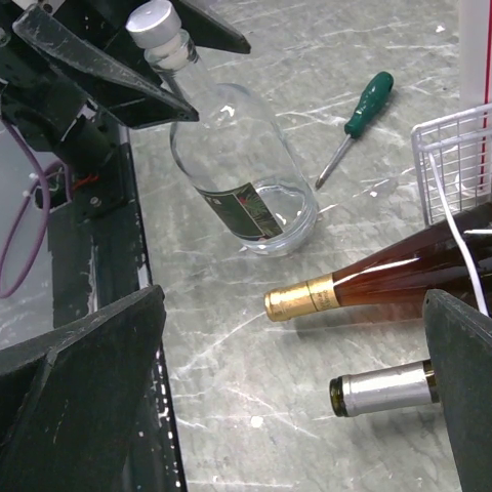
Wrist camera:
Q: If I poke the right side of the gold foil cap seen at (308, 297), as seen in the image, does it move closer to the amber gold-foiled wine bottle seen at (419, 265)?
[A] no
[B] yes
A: [A]
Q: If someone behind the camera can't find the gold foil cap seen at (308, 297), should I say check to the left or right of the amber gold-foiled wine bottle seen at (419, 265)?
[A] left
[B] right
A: [A]
